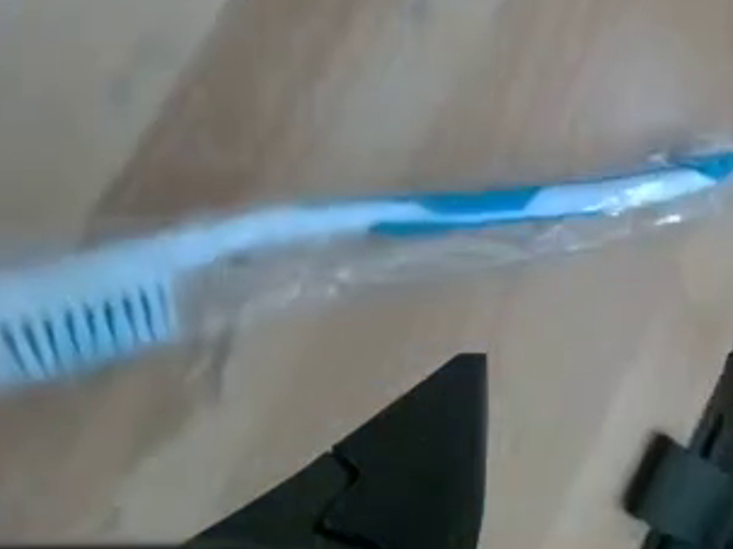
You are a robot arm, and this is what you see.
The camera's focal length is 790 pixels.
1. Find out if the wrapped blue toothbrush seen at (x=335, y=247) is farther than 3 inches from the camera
Yes
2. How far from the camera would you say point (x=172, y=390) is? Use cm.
Around 15.1 centimetres
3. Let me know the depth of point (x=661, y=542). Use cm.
Around 23.7 centimetres
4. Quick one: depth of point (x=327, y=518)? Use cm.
Around 6.5 centimetres
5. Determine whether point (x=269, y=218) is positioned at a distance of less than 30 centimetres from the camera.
Yes
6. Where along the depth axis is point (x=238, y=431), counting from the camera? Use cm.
Around 15.9 centimetres
